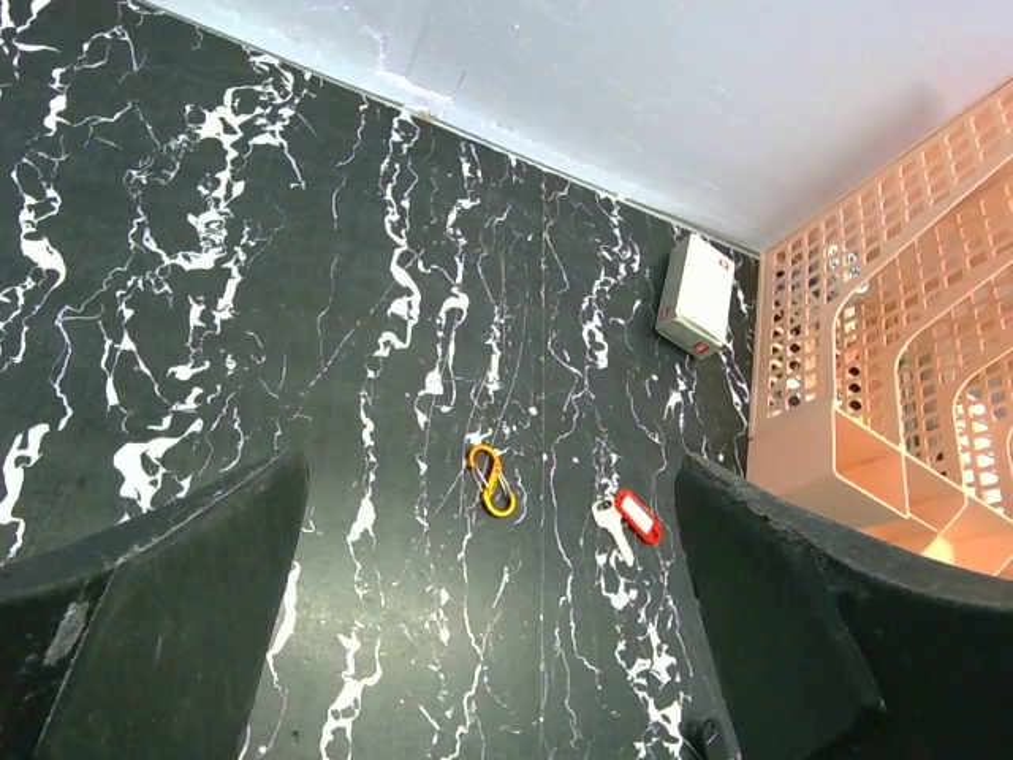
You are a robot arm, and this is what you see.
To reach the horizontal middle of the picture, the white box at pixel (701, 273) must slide left.
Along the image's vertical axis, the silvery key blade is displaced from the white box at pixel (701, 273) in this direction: down.
